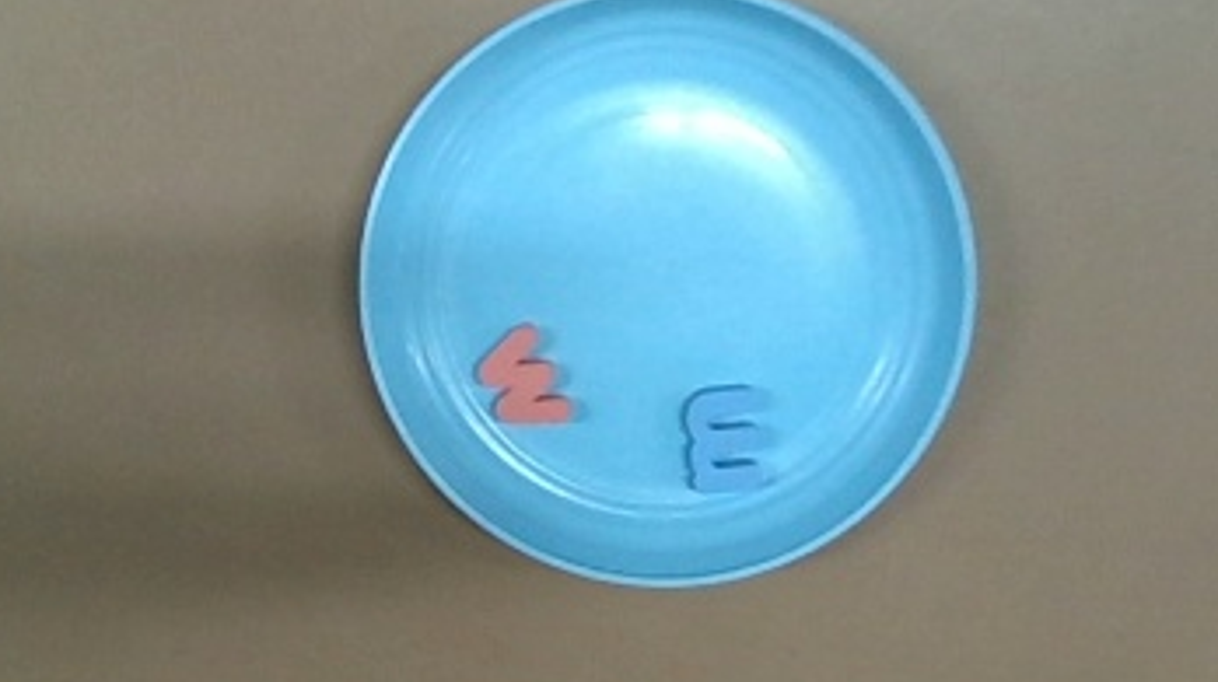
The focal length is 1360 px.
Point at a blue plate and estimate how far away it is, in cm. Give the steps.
Pixel: (666, 264)
Endpoints: (362, 285), (974, 285)
Size in the image = 974 - 362 = 612 px
Actual size ~ 19.6 cm
Distance = focal length * actual size / size in the image = 1360 * 19.6 / 612 = 43.6 cm
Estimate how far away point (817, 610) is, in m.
0.485
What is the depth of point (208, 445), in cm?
47.3
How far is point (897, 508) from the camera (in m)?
0.476
